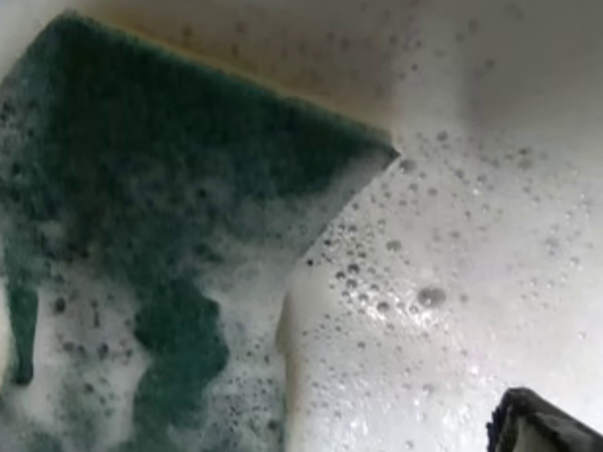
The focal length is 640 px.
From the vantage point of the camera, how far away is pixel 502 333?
149mm

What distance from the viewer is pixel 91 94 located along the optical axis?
0.354 ft

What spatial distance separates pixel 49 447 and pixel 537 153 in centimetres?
11.6

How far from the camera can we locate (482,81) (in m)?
0.131

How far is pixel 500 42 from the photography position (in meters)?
0.129

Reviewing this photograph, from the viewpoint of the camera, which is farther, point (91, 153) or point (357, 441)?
point (357, 441)

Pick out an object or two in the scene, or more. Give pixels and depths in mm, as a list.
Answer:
- soapy green sponge (155,294): 118 mm

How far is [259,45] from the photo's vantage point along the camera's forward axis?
0.416 ft

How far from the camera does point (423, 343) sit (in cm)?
15.0

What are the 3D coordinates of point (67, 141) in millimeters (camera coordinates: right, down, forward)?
(-42, -15, 110)

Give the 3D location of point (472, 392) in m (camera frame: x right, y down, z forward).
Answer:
(0.039, 0.038, 0.154)

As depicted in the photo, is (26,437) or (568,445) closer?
(568,445)

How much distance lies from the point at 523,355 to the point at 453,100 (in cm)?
6.1

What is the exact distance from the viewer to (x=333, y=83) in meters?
0.130

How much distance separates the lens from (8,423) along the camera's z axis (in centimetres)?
12.2

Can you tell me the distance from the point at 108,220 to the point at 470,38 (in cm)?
7.9

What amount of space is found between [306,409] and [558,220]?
0.233ft

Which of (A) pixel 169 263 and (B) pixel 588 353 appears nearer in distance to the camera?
(A) pixel 169 263
